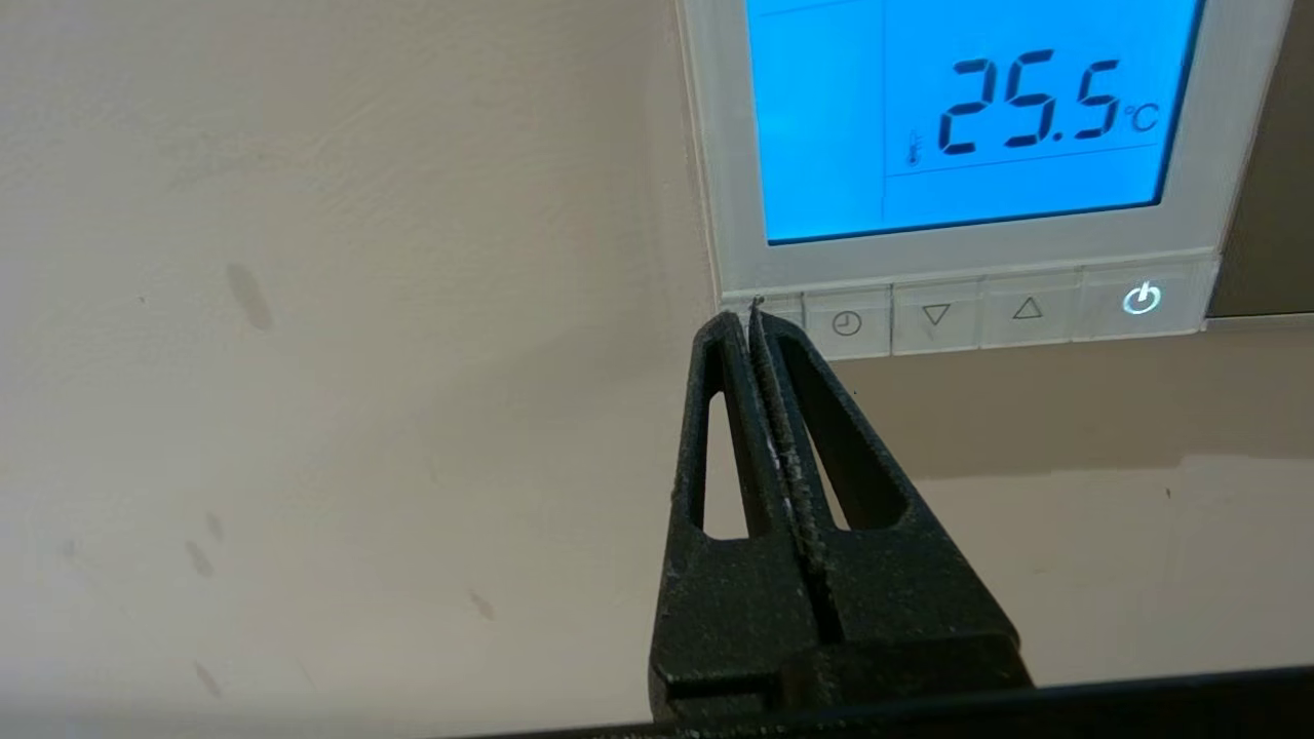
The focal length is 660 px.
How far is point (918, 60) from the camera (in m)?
0.097
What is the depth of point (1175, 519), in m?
0.145
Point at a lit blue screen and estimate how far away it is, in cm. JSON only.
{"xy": [966, 114], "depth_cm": 9.9}
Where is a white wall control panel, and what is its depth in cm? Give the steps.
Pixel: (720, 154)
Edges: (705, 181), (1241, 181)
Apparent size = 1241 − 705 = 536 px
Real size ≈ 8.1 cm
Distance from the camera = focal length × real size ÷ apparent size = 660 × 8.1 ÷ 536 = 10.0 cm
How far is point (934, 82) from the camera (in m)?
0.098
